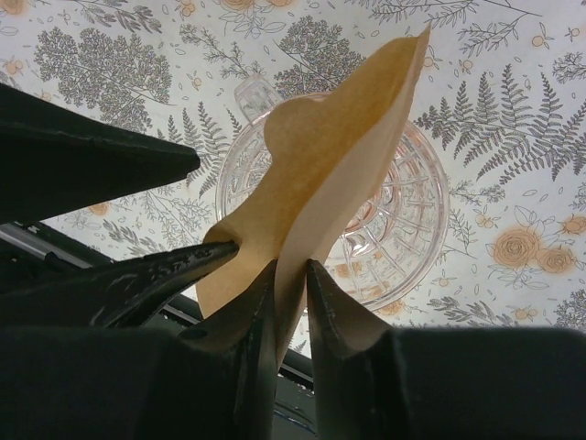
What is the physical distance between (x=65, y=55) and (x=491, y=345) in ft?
1.528

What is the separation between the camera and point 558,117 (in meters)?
0.314

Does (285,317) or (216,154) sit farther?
(216,154)

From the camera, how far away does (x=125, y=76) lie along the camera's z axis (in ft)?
1.206

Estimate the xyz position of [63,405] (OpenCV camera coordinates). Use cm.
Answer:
(-1.9, 1.5, 3.0)

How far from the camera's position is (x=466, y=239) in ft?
1.192

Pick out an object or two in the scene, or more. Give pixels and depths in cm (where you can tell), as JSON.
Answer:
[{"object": "dripper", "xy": [412, 230], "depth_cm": 37.0}, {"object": "coffee filter", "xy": [339, 156]}]

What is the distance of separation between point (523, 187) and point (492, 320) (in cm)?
14.8

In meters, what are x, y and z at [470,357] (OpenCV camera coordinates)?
(0.015, 0.012, 0.032)

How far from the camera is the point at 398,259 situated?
0.383 m

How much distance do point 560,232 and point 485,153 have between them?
0.360 feet

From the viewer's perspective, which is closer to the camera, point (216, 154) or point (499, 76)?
point (499, 76)

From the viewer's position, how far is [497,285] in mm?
373

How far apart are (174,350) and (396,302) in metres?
0.394

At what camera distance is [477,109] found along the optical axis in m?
0.323

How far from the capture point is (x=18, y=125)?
8.4 centimetres

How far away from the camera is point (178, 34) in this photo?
0.345 m
